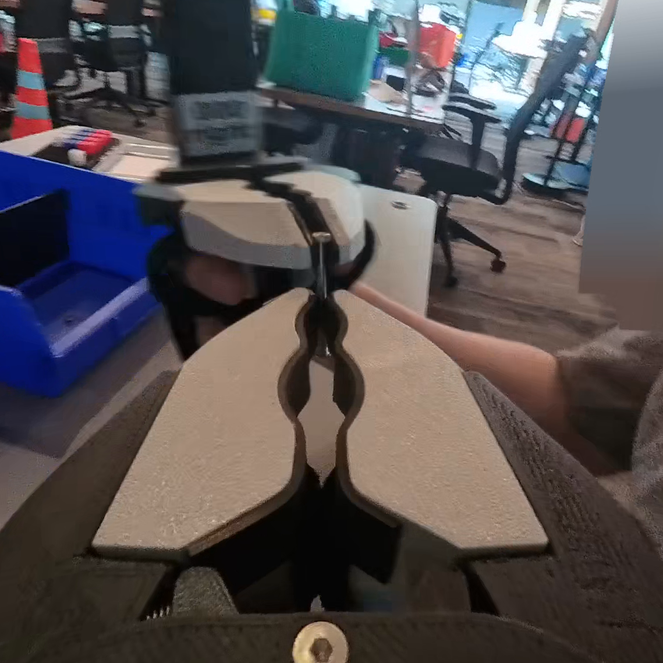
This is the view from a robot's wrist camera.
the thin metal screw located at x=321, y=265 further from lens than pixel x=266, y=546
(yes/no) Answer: yes
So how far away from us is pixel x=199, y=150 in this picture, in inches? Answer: approximately 9.4 inches
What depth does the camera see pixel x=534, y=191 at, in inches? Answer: approximately 149.2 inches
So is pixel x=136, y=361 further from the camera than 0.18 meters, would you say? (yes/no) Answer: yes
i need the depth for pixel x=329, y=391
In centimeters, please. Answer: approximately 40.7 centimeters
